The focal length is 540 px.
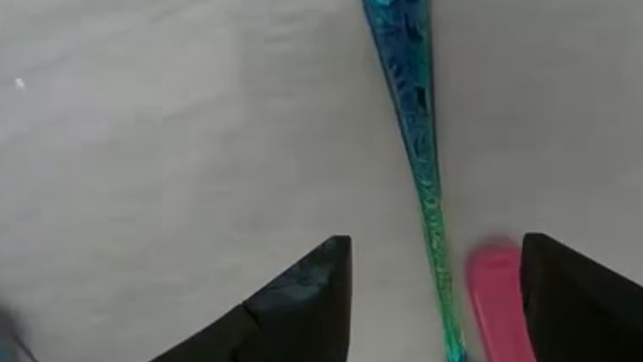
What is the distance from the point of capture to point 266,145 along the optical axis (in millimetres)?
143

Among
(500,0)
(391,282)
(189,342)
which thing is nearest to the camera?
(189,342)

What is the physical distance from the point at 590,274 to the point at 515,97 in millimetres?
60

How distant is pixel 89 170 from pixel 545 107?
0.122 meters

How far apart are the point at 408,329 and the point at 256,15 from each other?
97 millimetres

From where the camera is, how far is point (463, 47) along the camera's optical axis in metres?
0.126

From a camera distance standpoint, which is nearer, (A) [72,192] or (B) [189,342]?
(B) [189,342]

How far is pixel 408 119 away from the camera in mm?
131

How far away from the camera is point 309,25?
0.130 m

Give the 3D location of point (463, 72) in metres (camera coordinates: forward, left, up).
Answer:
(0.128, -0.035, 0.026)

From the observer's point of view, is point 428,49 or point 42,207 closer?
point 428,49

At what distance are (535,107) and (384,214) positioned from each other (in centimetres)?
4.8

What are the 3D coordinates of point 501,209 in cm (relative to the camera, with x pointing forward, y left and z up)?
(14.0, -4.8, -0.8)

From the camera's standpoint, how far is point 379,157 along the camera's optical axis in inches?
5.50

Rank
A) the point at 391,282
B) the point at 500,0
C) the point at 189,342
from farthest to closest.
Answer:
the point at 391,282
the point at 500,0
the point at 189,342

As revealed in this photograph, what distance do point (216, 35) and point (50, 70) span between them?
0.148 ft

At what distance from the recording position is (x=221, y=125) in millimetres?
143

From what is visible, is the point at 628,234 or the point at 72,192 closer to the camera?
the point at 628,234

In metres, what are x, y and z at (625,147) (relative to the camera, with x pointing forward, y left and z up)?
(0.128, -0.077, 0.008)

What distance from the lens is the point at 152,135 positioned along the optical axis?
14.8 centimetres

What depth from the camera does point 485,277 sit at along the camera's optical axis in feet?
0.467

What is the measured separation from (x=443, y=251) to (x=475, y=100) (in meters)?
0.042

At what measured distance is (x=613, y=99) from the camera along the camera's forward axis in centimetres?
12.4
